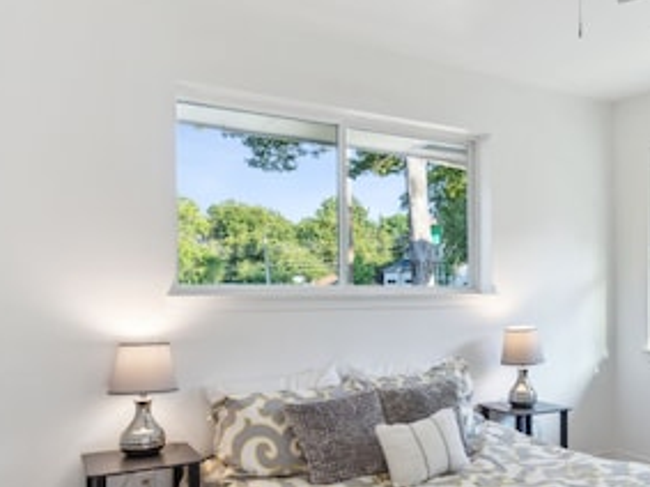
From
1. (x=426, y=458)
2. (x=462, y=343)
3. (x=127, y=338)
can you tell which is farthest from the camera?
(x=462, y=343)

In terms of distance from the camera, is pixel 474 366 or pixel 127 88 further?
pixel 474 366

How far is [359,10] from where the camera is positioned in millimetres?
3430

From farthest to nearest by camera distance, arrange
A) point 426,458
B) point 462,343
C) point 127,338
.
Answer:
point 462,343
point 127,338
point 426,458

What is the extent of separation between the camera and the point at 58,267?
10.7 ft

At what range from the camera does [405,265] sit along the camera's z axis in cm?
407

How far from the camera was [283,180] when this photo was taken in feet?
12.6

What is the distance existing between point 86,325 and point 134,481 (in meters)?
0.73

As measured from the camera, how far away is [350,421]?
2.98m

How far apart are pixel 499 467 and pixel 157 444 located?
4.81 feet

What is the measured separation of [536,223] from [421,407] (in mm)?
1765

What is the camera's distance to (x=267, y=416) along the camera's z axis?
10.1 ft

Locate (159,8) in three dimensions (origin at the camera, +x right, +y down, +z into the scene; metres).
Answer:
(-0.71, -1.06, 3.51)

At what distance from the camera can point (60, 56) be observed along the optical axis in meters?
3.34

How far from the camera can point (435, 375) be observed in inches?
139

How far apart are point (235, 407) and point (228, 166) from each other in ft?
4.11

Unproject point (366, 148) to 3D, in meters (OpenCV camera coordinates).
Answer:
(0.26, -0.54, 4.04)

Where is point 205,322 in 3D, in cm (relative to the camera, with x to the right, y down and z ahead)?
(-53, 39, 348)

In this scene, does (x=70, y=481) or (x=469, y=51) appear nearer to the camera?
(x=70, y=481)

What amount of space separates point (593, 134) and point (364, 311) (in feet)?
7.08

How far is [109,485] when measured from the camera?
129 inches

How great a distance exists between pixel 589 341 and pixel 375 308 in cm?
167
